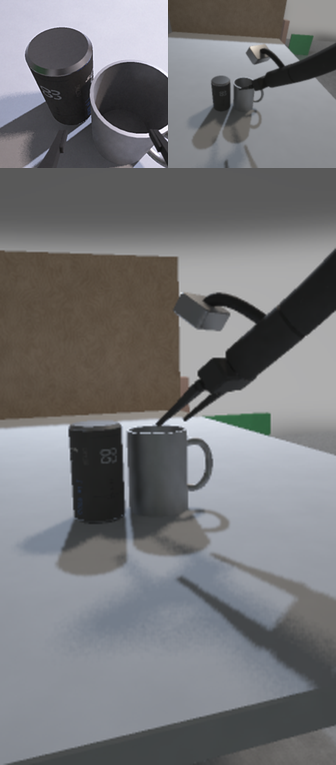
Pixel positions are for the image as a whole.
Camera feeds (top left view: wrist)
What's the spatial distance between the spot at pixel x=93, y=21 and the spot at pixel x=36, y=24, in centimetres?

It's about 12.8 centimetres.

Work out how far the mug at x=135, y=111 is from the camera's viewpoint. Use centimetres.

Somewhere near 24.3 centimetres.

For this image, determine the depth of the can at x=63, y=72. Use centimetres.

Roughly 15.3 centimetres.

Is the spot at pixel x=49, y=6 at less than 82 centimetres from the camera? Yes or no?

Yes

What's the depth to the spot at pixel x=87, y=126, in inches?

I'd say 9.7 inches.

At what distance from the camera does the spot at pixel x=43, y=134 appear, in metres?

Somewhere near 0.245 metres.

